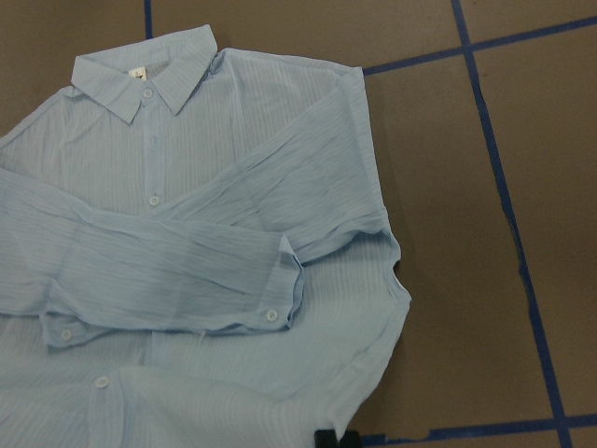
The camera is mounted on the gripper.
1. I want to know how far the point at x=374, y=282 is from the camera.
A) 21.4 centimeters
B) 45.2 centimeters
B) 45.2 centimeters
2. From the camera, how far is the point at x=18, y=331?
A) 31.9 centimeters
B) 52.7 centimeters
B) 52.7 centimeters
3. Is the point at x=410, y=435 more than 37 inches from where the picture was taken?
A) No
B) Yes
A) No
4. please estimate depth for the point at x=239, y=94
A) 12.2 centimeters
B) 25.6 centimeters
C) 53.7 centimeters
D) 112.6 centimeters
C) 53.7 centimeters
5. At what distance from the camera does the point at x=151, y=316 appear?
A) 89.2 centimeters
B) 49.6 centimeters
B) 49.6 centimeters
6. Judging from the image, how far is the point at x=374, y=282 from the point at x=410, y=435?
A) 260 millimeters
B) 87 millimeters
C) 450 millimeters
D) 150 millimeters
D) 150 millimeters
